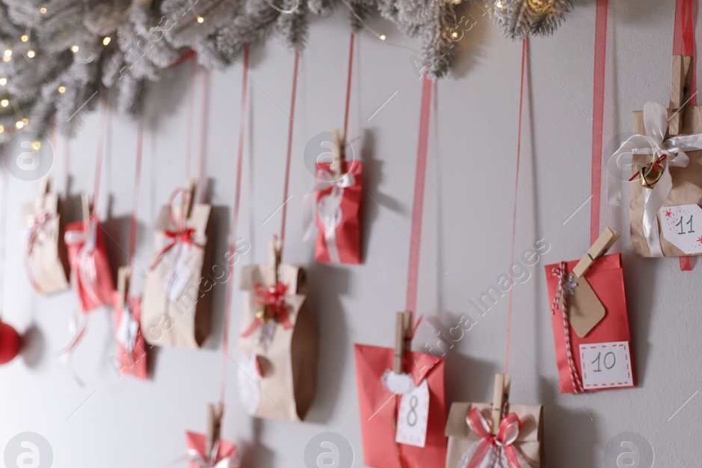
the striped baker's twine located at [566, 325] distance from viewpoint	741 mm.
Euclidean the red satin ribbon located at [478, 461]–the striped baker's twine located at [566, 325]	140 mm.
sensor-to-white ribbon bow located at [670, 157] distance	670 mm.
